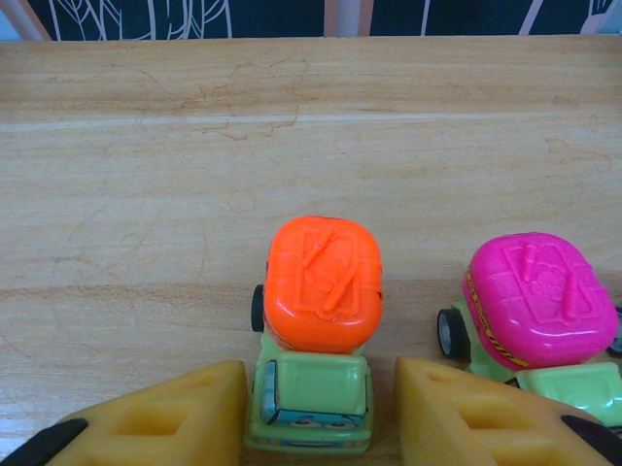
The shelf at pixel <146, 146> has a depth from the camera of 14 cm.
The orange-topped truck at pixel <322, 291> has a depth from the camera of 8 cm.
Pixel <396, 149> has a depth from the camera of 14 cm.
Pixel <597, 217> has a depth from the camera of 13 cm.
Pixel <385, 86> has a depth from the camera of 16 cm.
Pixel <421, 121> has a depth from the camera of 15 cm.
